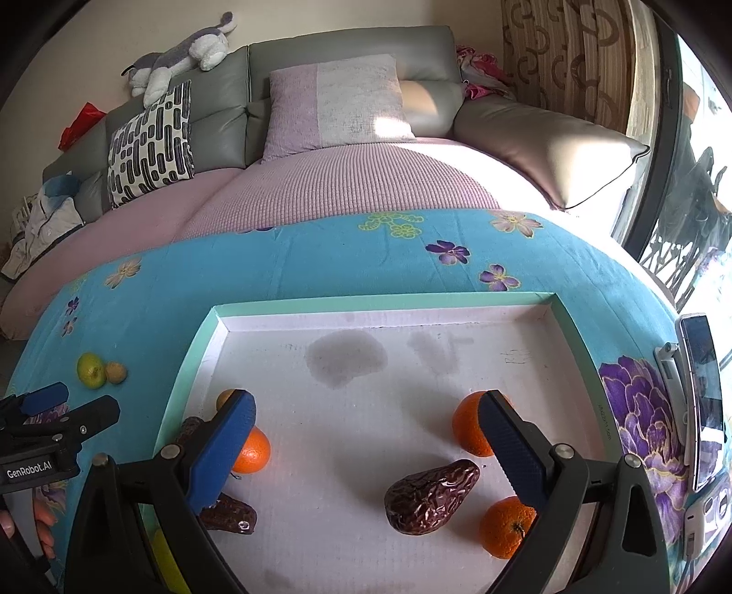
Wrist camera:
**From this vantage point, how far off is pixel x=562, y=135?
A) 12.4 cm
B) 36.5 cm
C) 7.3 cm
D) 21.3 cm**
B

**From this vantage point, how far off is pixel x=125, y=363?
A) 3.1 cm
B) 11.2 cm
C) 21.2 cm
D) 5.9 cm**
C

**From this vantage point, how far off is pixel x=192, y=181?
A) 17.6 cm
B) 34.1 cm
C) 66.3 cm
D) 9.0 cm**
C

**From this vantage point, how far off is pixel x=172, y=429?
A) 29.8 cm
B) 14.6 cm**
B

